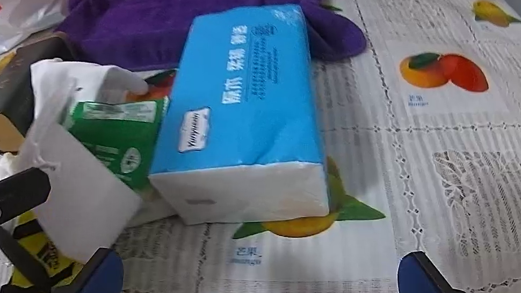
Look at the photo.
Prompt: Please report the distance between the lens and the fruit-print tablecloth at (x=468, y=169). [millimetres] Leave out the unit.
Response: 189

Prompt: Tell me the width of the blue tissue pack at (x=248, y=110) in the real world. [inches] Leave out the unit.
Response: 3.3

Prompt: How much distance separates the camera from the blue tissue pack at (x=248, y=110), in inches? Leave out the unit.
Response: 6.6

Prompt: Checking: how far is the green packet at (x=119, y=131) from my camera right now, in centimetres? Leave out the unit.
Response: 20.3

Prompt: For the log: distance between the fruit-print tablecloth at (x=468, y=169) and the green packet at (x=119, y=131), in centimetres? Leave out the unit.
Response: 23.2

